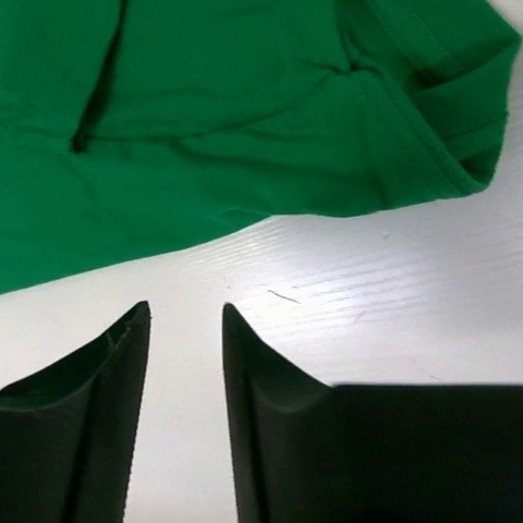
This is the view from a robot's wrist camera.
Projected onto the approach axis, the distance from the fingertips to the green cloth seen at x=217, y=114 comes to 9 centimetres.
To grasp the green cloth seen at x=217, y=114, the jaws have to slide right.
